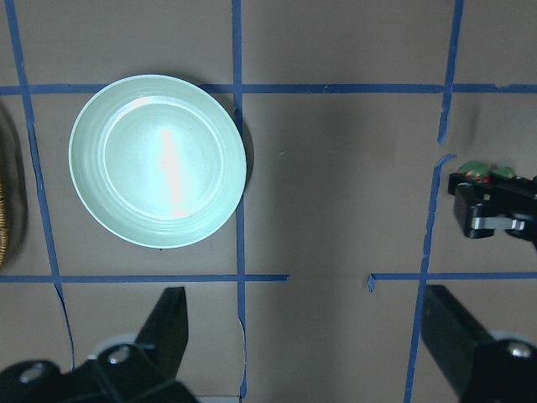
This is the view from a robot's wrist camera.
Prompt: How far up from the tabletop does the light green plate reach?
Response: 24mm

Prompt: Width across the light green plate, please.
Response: 196mm

